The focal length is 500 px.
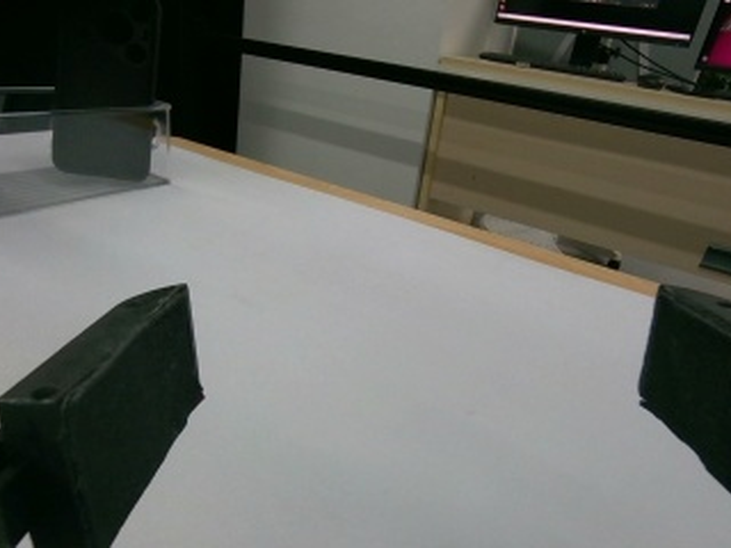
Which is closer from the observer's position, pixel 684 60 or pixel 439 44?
pixel 439 44

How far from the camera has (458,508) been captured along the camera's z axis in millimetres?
188

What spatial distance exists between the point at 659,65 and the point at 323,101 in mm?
1164

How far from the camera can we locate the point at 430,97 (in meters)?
1.46

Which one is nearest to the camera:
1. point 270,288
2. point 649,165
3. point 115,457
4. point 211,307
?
point 115,457

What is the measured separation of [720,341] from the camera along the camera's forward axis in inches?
3.06

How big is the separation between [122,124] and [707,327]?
1.507 feet

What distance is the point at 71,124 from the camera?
0.39 meters

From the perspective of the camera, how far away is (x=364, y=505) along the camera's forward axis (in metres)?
0.18

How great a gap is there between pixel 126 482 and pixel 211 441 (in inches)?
5.58

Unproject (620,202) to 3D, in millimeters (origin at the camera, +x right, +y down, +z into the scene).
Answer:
(682, -193, 1313)

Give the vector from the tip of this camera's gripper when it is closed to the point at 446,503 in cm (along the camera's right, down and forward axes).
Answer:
(2.0, 8.1, 7.7)

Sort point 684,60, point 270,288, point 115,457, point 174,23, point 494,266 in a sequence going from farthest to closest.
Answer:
point 684,60
point 174,23
point 494,266
point 270,288
point 115,457

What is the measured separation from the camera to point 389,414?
231 mm

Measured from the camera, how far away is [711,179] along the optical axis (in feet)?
3.89

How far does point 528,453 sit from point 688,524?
0.210 ft

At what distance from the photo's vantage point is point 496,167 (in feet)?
4.78

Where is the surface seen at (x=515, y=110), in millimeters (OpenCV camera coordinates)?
(417, -455, 1373)

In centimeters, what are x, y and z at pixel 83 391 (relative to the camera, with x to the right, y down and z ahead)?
(-3.4, 1.4, 6.1)

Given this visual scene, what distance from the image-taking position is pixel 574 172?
1348 mm

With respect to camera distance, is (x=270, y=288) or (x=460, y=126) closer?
(x=270, y=288)

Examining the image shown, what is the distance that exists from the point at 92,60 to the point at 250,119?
143.4 cm

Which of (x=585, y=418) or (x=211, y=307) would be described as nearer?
(x=585, y=418)

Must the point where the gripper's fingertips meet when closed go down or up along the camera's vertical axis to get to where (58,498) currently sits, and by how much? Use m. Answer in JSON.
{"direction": "down", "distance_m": 0.020}

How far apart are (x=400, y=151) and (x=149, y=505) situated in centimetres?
147.2

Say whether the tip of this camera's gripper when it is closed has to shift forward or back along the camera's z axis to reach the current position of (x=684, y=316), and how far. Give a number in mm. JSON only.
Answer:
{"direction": "back", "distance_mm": 27}

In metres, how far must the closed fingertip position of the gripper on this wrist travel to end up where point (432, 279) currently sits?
0.26
